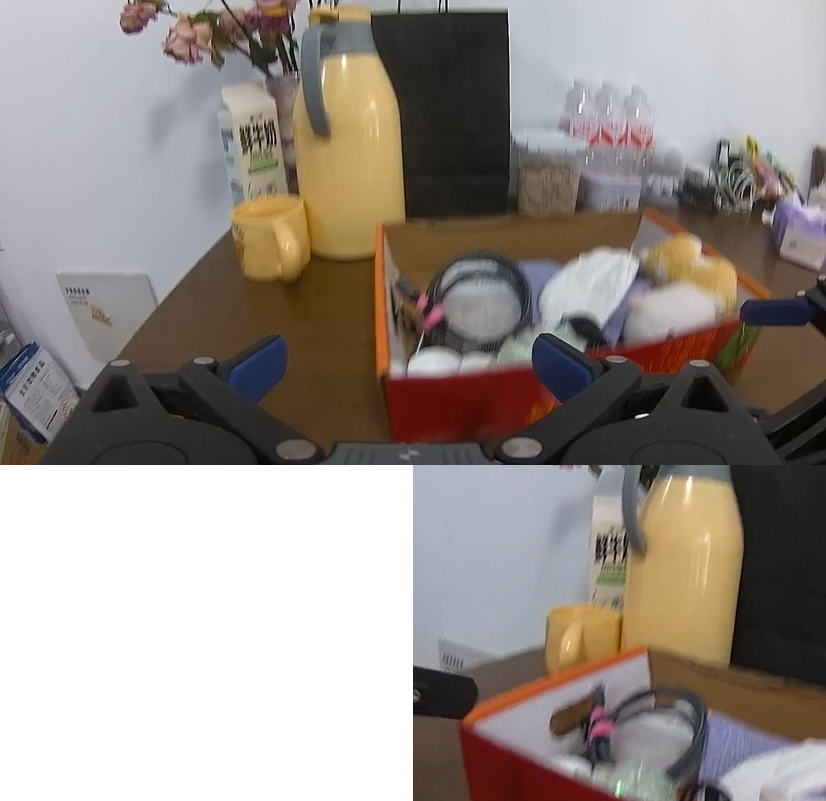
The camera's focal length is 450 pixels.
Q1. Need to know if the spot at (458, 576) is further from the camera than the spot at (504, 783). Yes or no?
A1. Yes.

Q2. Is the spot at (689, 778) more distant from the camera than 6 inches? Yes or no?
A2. Yes.

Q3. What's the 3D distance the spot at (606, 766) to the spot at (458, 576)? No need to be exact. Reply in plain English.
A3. The vector from the spot at (606, 766) to the spot at (458, 576) has a length of 43 inches.

